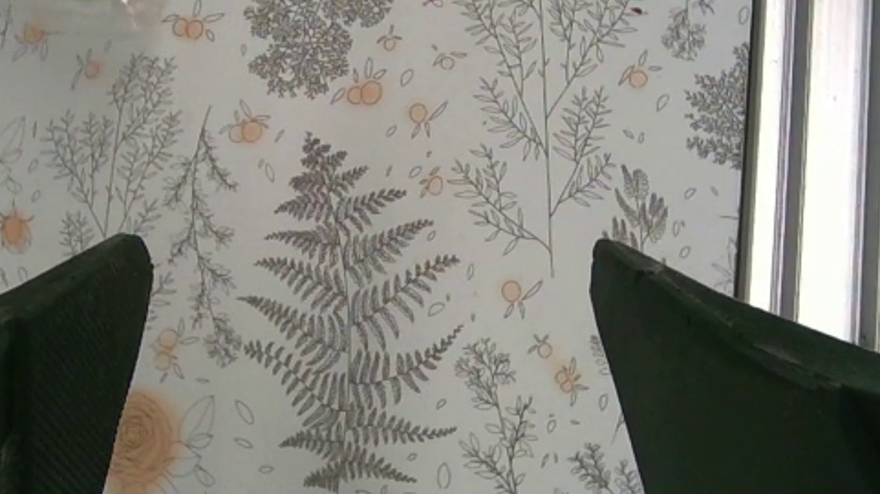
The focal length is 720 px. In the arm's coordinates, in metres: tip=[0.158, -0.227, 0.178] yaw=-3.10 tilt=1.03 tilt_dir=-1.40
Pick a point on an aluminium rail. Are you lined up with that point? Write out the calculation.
Aluminium rail: pixel (844, 15)
Going straight down, the gripper lands at: (453, 261)
Error right in the picture ≈ 0.164 m
Error up in the picture ≈ 0.102 m
Picture right, in the arm's axes = (cos(yaw), sin(yaw)) = (cos(-3.10), sin(-3.10)) = (-0.999, -0.042)
Picture up, in the arm's axes = (-sin(yaw), cos(yaw)) = (0.042, -0.999)
Move = error right × picture right + error up × picture up = 0.164 × (-0.999, -0.042) + 0.102 × (0.042, -0.999) = (-0.160, -0.109) m
Target = tip + move = (0.158, -0.227) + (-0.160, -0.109) = (-0.002, -0.336) m
Length of the move = √((-0.160)² + (-0.109)²) = 0.194 m
Lined up (within 0.02 m)? 0.194 ≥ 0.02, so no
